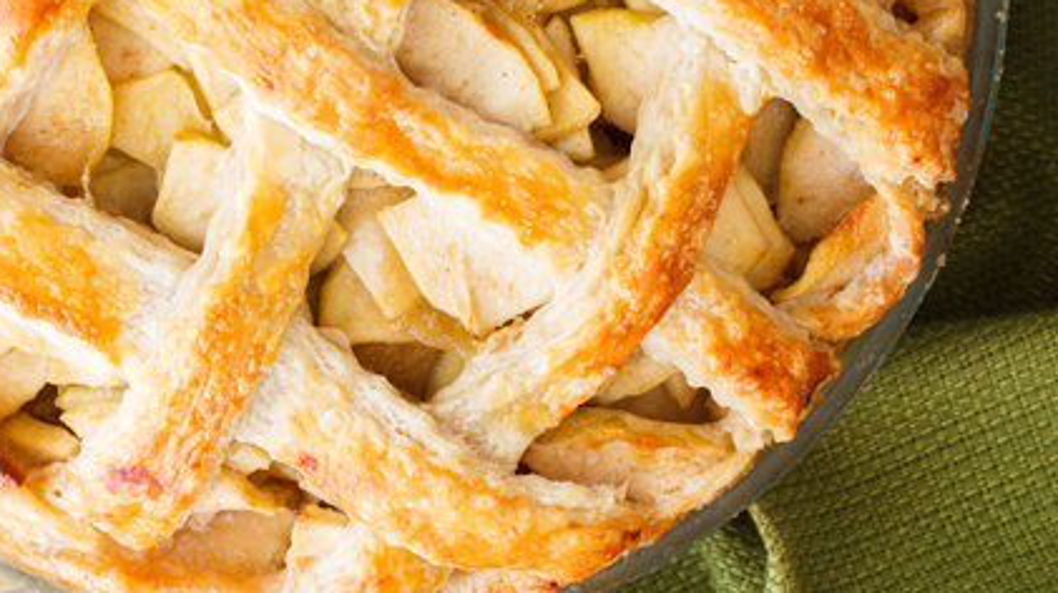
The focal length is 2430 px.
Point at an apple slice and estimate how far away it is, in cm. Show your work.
Position in the image: (463, 265)
Edge pixels: (380, 214), (534, 307)
Span in pixels = √((534 - 380)² + (307 - 214)²) = 180 px
Physical span ≈ 3.0 cm
Depth = focal length × physical span / span in pixels = 2430 × 3.0 / 180 = 40.5 cm
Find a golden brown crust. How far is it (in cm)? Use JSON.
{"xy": [320, 23], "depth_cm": 39.4}
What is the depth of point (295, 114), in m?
0.393
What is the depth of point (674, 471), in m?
0.428
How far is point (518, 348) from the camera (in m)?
0.411
